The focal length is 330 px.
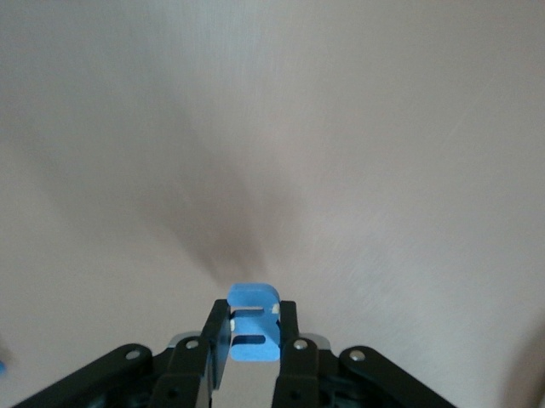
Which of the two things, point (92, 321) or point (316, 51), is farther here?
point (92, 321)

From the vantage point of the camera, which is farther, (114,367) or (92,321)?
(92,321)

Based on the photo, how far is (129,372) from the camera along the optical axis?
10.2cm

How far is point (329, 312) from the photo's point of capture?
209 millimetres

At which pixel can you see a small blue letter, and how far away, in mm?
[253, 297], 145 mm

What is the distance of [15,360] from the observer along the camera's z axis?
0.21 meters

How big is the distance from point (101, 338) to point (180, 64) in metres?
0.18

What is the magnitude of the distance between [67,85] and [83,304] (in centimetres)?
13.1

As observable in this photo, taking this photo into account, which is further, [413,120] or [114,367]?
[413,120]

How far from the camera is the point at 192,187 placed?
19.4cm

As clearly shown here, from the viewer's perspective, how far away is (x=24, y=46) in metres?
0.18

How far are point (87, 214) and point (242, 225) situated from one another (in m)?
0.09

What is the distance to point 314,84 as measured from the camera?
0.612ft

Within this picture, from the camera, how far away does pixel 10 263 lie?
200 millimetres

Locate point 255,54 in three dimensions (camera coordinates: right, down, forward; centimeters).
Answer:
(-1.1, -8.5, 18.3)

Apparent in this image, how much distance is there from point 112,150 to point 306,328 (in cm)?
16.0

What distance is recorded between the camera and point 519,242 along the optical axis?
0.20m

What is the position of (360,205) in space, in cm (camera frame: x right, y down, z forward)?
(5.1, -0.1, 19.8)
